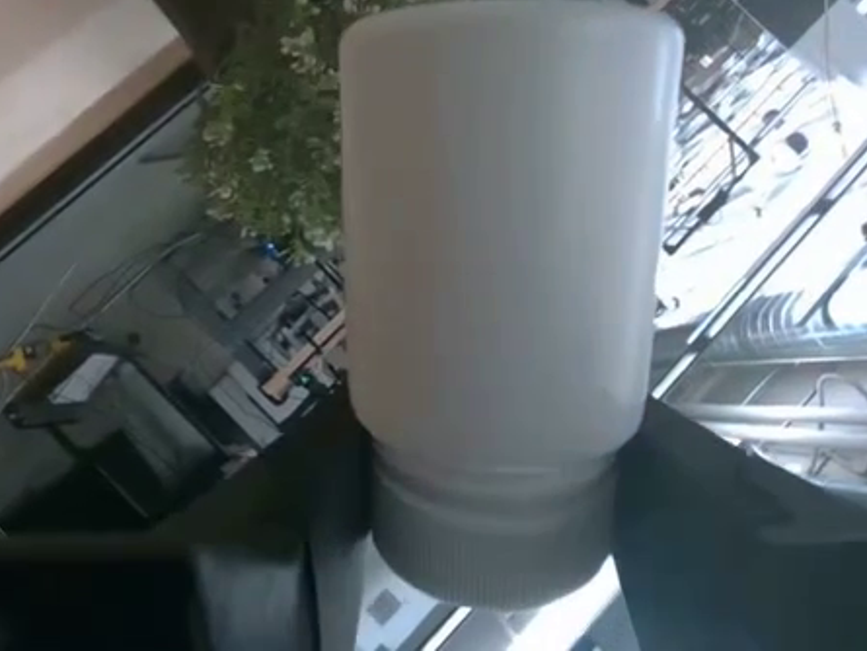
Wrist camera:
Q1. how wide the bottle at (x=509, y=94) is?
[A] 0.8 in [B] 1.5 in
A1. [B] 1.5 in

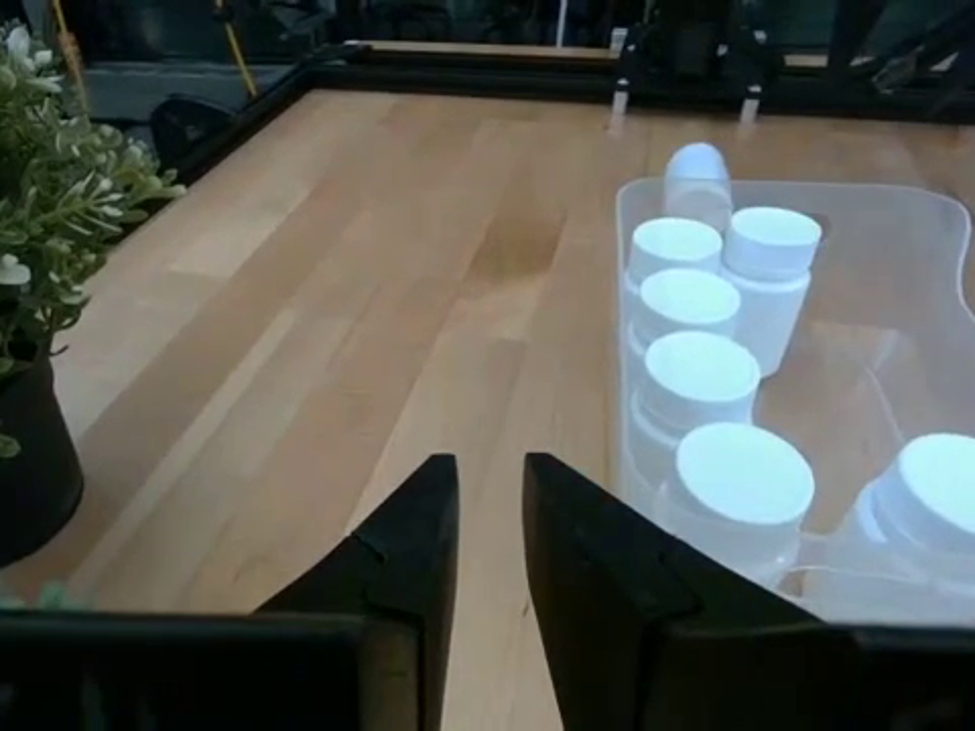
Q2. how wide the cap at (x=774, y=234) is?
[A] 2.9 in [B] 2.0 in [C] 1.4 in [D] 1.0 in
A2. [C] 1.4 in

